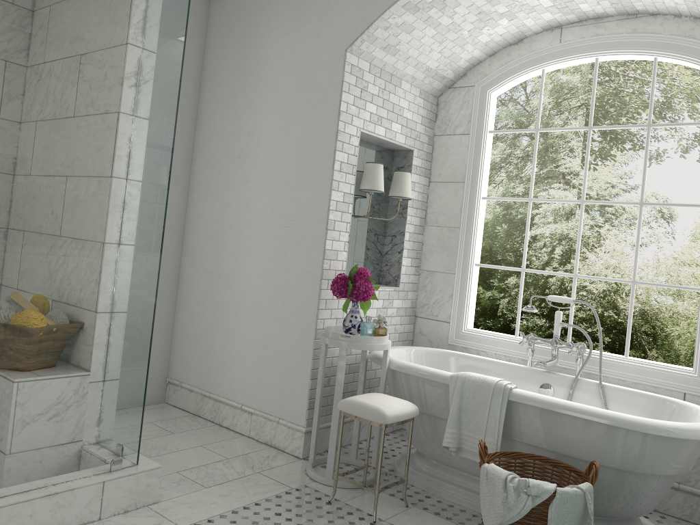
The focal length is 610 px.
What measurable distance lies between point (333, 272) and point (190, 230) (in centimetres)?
149

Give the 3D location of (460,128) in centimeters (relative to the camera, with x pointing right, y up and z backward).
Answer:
(89, 87, -486)

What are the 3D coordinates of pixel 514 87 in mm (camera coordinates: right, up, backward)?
(2738, 2484, -10086)

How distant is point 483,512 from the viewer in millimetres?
2736

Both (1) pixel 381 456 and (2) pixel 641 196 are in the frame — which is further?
(2) pixel 641 196

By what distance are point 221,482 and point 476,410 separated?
4.98 feet

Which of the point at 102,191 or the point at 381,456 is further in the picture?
the point at 381,456

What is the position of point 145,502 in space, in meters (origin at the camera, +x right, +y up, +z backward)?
(-1.05, -1.36, -3.11)

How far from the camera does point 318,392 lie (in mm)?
3896

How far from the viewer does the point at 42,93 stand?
2632 mm

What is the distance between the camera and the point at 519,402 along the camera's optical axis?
323 cm

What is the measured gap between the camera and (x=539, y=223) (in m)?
9.63

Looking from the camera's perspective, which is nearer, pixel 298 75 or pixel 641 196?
pixel 641 196

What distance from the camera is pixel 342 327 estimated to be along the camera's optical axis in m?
4.02

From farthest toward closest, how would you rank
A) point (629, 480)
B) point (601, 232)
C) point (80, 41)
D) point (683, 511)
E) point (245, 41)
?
point (601, 232), point (245, 41), point (683, 511), point (629, 480), point (80, 41)

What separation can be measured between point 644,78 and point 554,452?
24.1 ft

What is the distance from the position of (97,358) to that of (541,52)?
143 inches

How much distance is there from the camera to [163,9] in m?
3.06

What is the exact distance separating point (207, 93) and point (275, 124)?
0.89 m

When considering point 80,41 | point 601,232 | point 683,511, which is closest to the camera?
point 80,41

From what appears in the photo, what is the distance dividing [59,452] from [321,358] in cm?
161

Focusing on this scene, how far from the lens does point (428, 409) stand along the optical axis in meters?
3.68

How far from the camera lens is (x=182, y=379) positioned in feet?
16.0
